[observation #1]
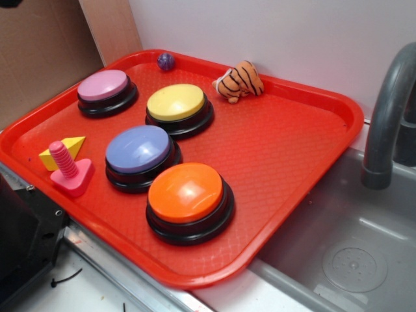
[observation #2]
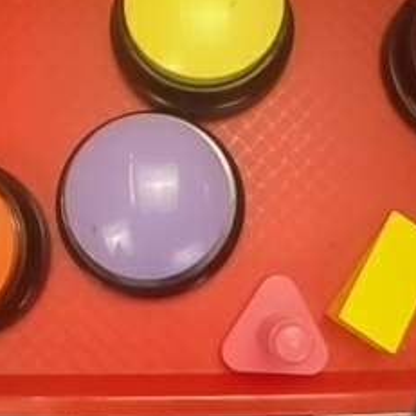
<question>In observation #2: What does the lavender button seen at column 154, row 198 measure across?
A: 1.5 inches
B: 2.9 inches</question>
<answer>B</answer>
